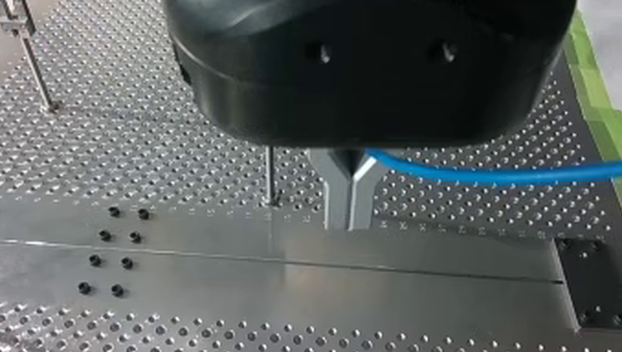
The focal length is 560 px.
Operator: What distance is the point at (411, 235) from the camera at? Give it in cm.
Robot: 56.6
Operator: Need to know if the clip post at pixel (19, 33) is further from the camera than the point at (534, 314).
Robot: Yes
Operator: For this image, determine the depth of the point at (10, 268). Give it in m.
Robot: 0.521
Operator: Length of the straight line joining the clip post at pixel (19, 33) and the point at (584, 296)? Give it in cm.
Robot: 62.8
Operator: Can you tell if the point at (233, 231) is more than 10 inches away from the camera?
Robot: Yes
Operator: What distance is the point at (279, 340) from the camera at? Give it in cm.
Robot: 48.4
